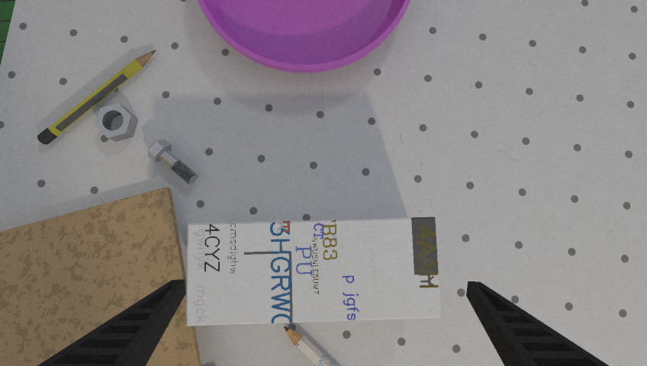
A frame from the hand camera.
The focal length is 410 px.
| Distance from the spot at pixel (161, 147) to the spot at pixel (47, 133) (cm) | 7.1 centimetres |
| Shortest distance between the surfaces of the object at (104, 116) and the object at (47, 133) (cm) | 0.7 centimetres |
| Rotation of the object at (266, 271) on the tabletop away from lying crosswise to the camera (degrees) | 2° |
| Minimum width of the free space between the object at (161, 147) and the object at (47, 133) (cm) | 4.5 centimetres |
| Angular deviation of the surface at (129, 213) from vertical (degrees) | 81° |
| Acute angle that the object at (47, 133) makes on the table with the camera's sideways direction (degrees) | 41° |
